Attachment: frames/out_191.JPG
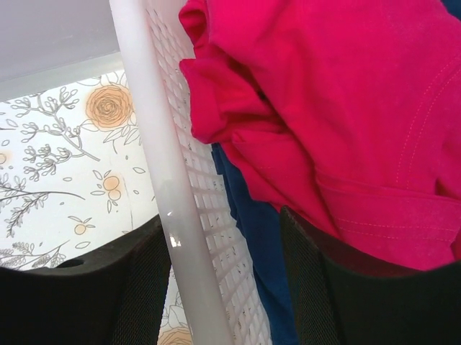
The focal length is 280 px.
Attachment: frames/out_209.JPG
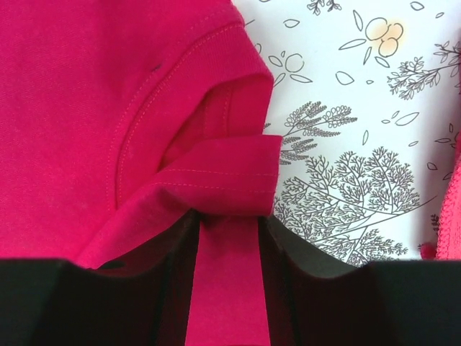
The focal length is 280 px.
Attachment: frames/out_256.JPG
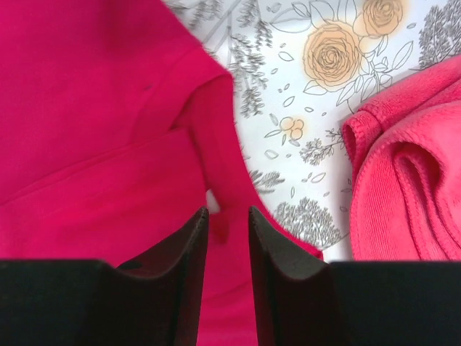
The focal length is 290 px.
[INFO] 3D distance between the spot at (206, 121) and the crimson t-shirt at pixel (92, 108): 6.7 cm
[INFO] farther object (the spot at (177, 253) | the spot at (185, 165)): the spot at (185, 165)
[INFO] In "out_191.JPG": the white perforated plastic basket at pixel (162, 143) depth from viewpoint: 11.2 cm
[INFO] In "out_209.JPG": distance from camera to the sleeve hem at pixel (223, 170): 12.4 cm
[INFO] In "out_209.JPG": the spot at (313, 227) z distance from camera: 16.0 cm
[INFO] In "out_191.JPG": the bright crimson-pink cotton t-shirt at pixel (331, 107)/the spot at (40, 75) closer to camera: the bright crimson-pink cotton t-shirt at pixel (331, 107)
